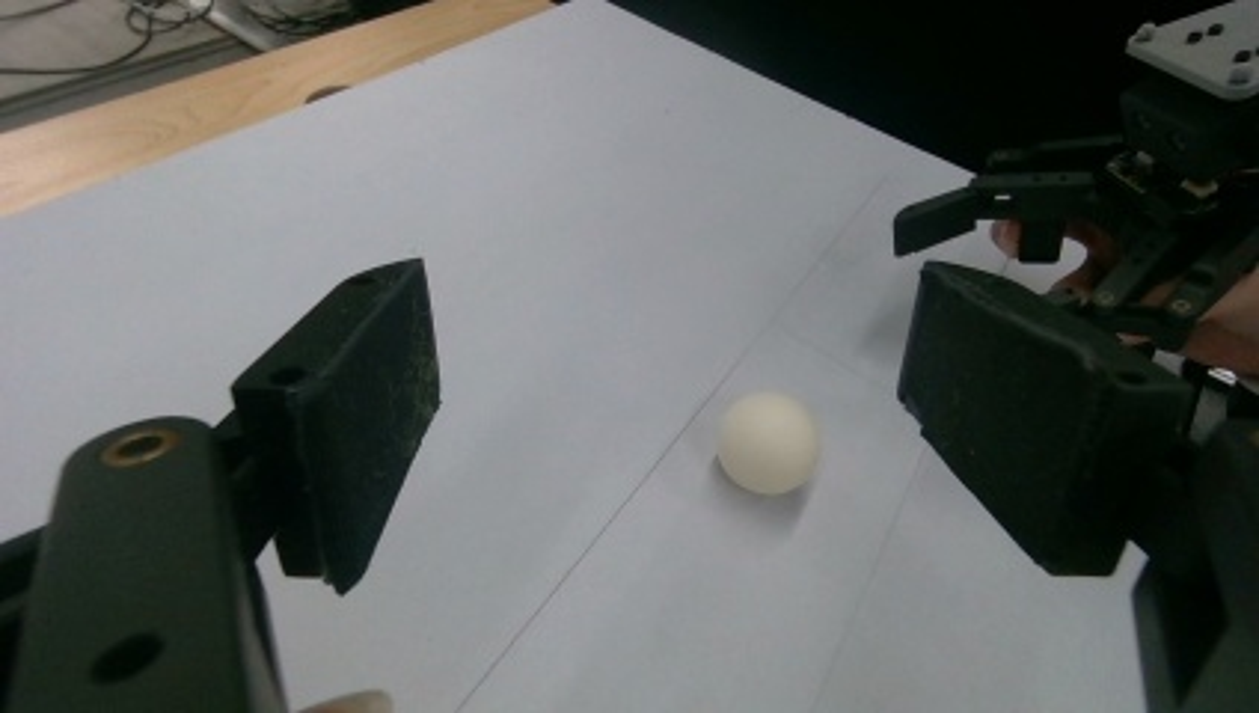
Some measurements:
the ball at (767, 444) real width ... 4.0 cm
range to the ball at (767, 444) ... 23.7 cm
